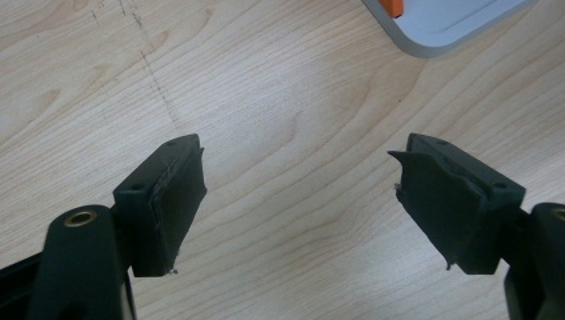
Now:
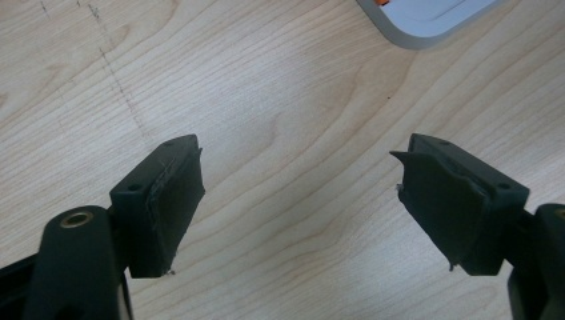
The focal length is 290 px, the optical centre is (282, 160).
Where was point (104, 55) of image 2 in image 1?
[144, 57]
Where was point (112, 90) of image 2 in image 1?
[151, 87]
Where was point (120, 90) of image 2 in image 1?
[158, 88]
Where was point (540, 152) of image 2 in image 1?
[540, 154]
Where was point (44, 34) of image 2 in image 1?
[94, 38]
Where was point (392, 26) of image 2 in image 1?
[404, 36]
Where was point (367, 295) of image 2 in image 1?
[376, 279]
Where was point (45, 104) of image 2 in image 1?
[92, 99]
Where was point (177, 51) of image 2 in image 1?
[210, 55]
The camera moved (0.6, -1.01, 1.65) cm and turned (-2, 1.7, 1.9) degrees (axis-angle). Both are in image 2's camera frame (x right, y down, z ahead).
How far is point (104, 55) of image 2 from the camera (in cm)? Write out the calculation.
Match in image 1: (144, 57)
Lens distortion: small
With the camera's turn undone = (144, 57) rotated by (2, -1.7, -1.9) degrees = (128, 49)
Parallax in x = 128 - 104 = 24 px
Pixels from centre = 128 - 282 = -154 px
Depth = (focal length * move right - pixels from centre * move ahead) / parallax = (290 * 0.6 - (-154) * 1.65) / 24 = (174 - (-254.1)) / 24 = 428.1 / 24 = 17.8 cm
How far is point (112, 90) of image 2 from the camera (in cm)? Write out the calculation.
Match in image 1: (151, 87)
Lens distortion: small
With the camera's turn undone = (151, 87) rotated by (2, -1.7, -1.9) degrees = (137, 80)
Parallax in x = 137 - 112 = 25 px
Pixels from centre = 137 - 282 = -145 px
Depth = (focal length * move right - pixels from centre * move ahead) / parallax = (290 * 0.6 - (-145) * 1.65) / 25 = (174 - (-239.25)) / 25 = 413.25 / 25 = 16.5 cm
